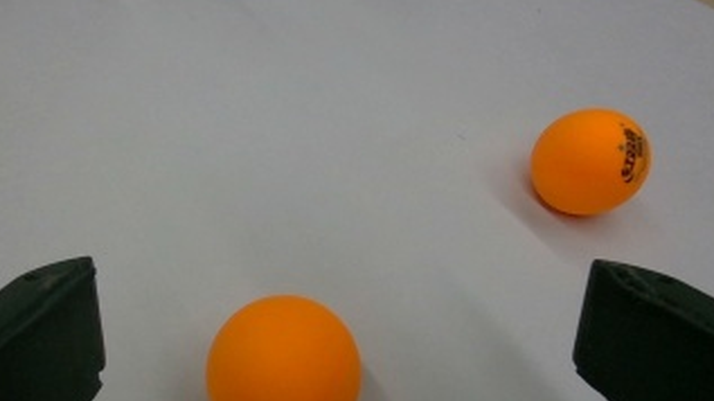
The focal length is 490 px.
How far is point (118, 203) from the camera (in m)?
0.177
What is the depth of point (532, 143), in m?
0.219
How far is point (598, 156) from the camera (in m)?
0.170
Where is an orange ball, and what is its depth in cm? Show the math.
Position in the image: (282, 359)
Edge pixels: (208, 375), (359, 375)
Size in the image = 359 - 208 = 151 px
True size ~ 3.7 cm
Distance from the camera = focal length * true size / size in the image = 490 * 3.7 / 151 = 12.0 cm
